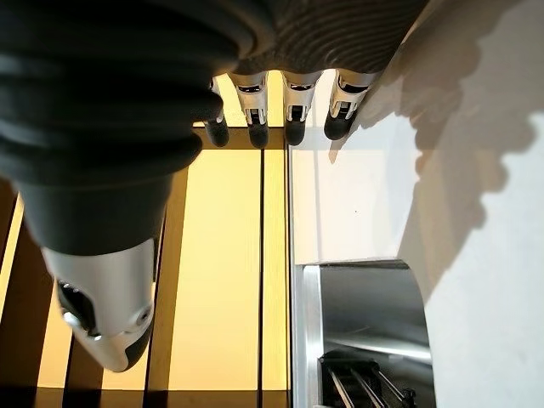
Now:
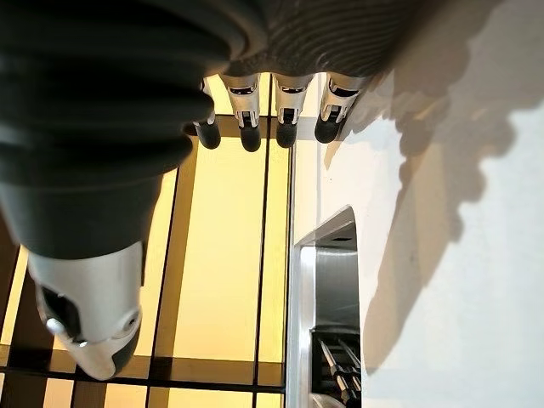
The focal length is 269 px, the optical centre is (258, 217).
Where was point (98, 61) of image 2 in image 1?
on the gripper
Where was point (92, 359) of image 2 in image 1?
on the gripper
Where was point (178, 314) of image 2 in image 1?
[173, 342]
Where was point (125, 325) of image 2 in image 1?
on the gripper
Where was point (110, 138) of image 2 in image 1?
on the gripper
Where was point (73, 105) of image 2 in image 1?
on the gripper
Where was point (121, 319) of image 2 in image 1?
on the gripper
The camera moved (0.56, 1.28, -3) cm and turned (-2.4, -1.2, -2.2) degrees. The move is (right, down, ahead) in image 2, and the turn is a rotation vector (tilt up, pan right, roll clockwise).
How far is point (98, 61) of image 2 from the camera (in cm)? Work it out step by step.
Match in image 1: it moves with the camera, so can't triangulate
Depth ≈ 4.3 cm
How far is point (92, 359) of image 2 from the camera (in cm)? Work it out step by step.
Match in image 1: it moves with the camera, so can't triangulate
Depth ≈ 7.7 cm
